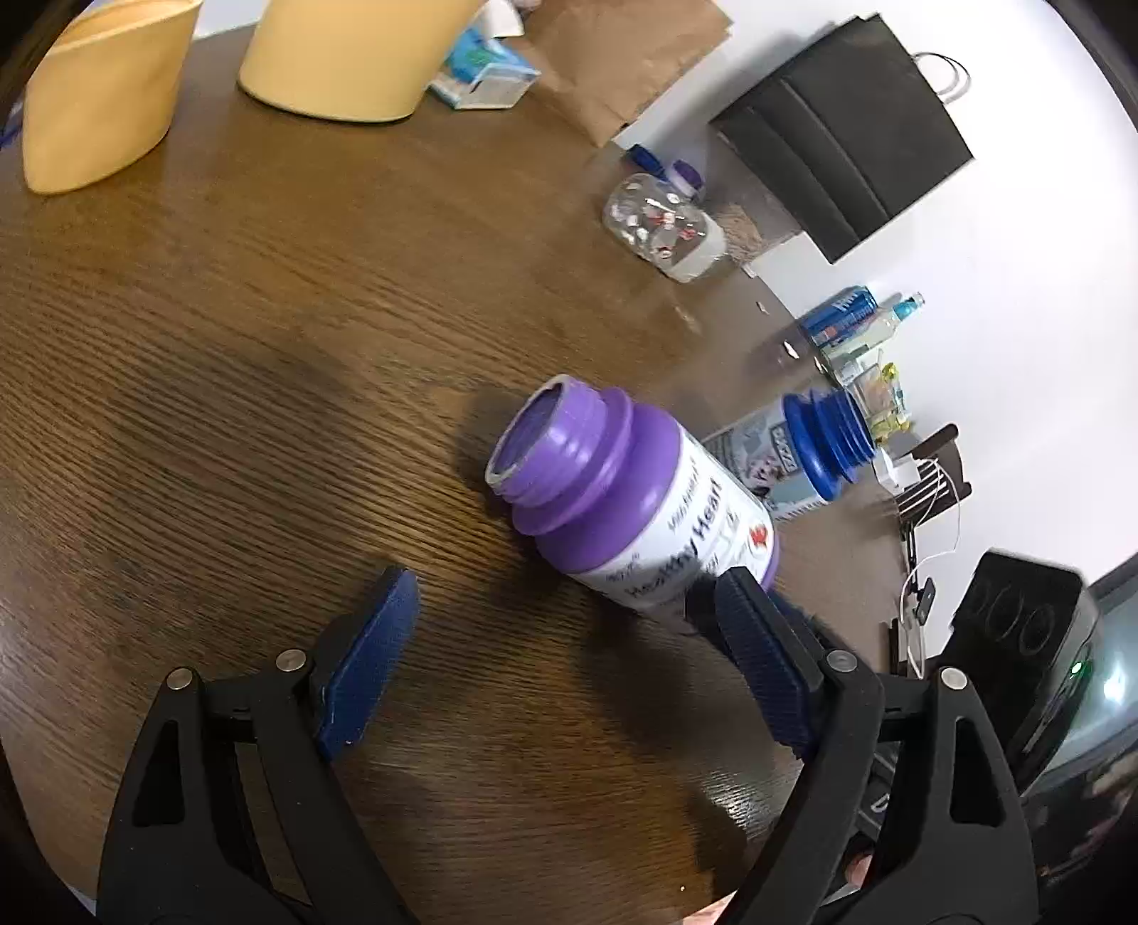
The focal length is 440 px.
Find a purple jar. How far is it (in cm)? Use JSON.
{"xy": [626, 505], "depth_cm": 11.8}
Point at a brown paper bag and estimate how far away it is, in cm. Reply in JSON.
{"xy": [606, 78], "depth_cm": 38.5}
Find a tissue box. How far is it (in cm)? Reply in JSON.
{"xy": [480, 88], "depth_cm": 26.3}
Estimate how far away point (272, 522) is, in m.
0.103
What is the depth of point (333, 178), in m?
0.164
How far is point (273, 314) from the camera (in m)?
0.124
